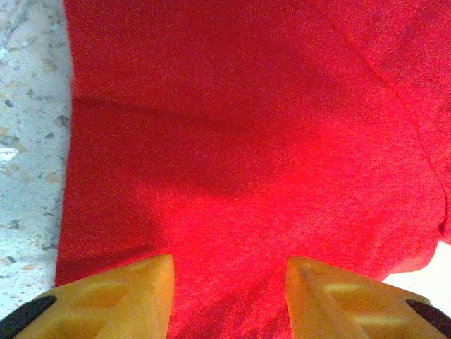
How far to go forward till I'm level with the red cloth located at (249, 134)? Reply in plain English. The axial distance from the jaws to the red cloth located at (249, 134) is 0.8 inches.
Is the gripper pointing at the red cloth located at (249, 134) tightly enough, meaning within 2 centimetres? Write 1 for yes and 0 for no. 0
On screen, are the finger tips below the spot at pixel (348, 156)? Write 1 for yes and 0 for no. 1.
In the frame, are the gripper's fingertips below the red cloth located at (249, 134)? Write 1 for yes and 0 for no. 1.
